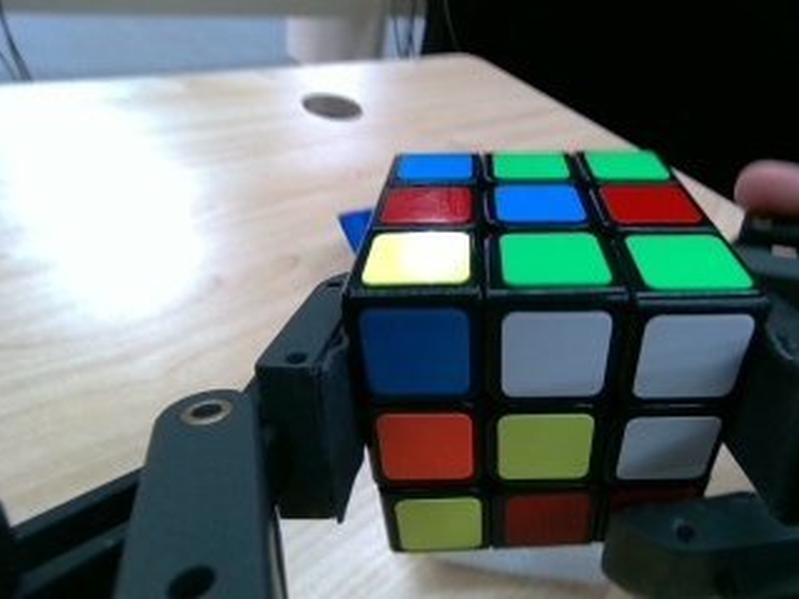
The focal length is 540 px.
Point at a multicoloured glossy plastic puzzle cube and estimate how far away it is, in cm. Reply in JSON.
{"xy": [555, 303], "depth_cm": 7.1}
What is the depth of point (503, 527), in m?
0.093
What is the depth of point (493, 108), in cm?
53.2
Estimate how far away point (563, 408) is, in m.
0.080
